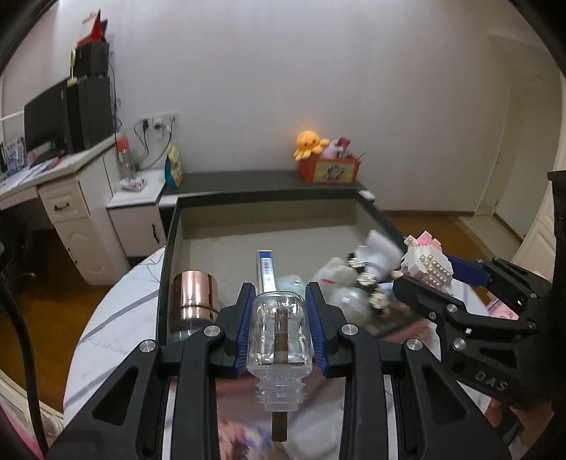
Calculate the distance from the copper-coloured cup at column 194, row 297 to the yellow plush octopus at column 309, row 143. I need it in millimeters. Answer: about 1097 millimeters
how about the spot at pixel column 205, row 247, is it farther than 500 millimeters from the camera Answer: nope
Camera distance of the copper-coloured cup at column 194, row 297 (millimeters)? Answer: about 173 millimeters
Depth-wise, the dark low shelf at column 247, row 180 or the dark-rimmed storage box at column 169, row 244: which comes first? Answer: the dark-rimmed storage box
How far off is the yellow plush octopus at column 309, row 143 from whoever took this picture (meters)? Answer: about 1.098 meters
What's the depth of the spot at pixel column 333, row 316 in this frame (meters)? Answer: about 0.087 meters
